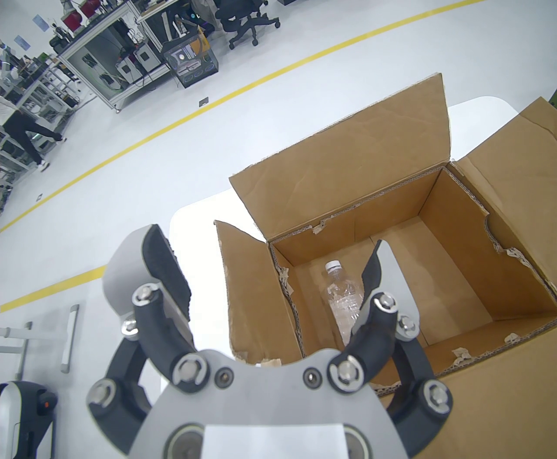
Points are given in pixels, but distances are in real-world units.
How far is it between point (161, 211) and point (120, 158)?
46.37 inches

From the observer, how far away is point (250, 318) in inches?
8.36

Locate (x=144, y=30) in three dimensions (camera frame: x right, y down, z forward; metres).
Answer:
(-1.425, -2.243, 2.126)

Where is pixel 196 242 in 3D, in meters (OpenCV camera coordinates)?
(-0.218, 0.034, 0.603)

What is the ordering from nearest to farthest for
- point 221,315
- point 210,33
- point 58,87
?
point 221,315
point 210,33
point 58,87

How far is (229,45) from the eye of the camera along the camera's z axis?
8.132ft

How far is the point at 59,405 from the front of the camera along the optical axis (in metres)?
1.237

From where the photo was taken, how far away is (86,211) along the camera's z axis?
2.033 meters

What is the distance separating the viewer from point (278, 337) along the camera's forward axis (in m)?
0.236

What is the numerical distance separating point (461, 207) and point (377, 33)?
228.7cm

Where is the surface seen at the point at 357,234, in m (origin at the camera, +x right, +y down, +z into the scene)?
(0.169, 0.006, 0.411)

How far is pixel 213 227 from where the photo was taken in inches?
23.83

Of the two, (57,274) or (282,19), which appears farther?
(282,19)

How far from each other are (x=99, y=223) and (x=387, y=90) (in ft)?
8.564

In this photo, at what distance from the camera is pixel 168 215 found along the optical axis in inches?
62.57

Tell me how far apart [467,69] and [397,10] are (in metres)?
1.128

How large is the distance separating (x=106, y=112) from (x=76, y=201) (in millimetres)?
1675

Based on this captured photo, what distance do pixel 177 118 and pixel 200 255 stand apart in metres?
2.164

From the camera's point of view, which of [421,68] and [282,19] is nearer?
[421,68]

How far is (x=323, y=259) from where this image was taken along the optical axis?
454 mm

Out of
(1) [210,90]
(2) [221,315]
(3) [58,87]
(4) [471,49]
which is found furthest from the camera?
(3) [58,87]

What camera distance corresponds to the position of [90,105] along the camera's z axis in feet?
11.109
